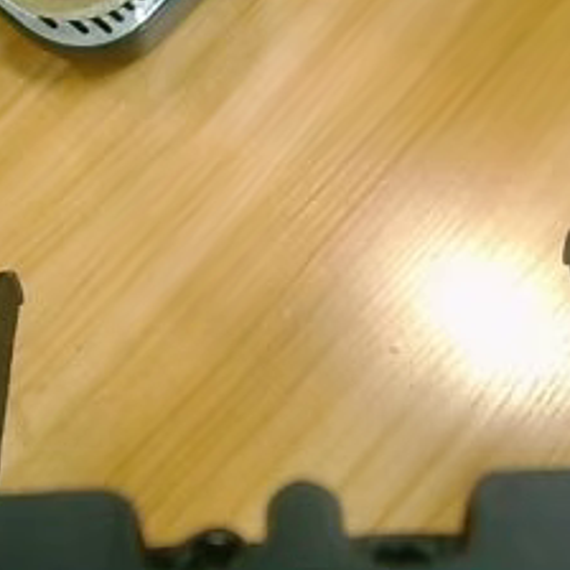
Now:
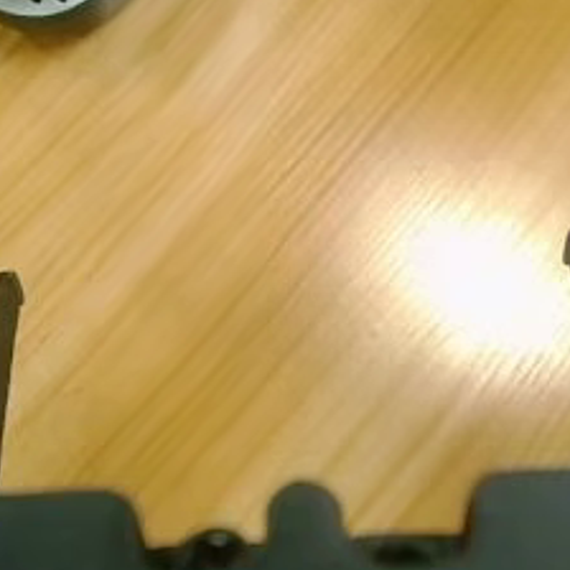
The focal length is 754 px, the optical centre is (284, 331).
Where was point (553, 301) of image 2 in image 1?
[567, 324]
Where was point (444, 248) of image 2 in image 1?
[463, 269]
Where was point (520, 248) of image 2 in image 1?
[535, 272]
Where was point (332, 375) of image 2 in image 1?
[353, 389]
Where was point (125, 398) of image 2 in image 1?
[155, 406]
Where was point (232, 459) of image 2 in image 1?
[256, 468]
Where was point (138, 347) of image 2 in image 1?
[168, 358]
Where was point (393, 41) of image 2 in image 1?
[416, 75]
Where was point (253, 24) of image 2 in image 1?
[284, 56]
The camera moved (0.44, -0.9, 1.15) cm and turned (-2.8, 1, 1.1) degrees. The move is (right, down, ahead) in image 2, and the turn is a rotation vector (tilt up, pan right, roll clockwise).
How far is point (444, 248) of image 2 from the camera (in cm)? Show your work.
Match in image 1: (463, 269)
Lens distortion: small
Without the rotation = (463, 269) rotated by (2.8, -1, -1.1) degrees = (448, 229)
Shift in y = 229 − 248 = -19 px
Pixels from centre = 229 − 331 = -102 px
Depth = (focal length × move down − pixels from centre × move ahead) / shift = (754 × (-0.9) − (-102) × 1.15) / (-19) = (-678.6 − (-117.3)) / (-19) = -561.3 / (-19) = 29.5 cm
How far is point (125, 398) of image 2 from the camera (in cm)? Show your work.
Match in image 1: (155, 406)
Lens distortion: small
Without the rotation = (155, 406) rotated by (2.8, -1, -1.1) degrees = (143, 372)
Shift in y = 372 − 398 = -26 px
Pixels from centre = 372 − 331 = 41 px
Depth = (focal length × move down − pixels from centre × move ahead) / shift = (754 × (-0.9) − 41 × 1.15) / (-26) = (-678.6 − 47.15) / (-26) = -725.75 / (-26) = 27.9 cm
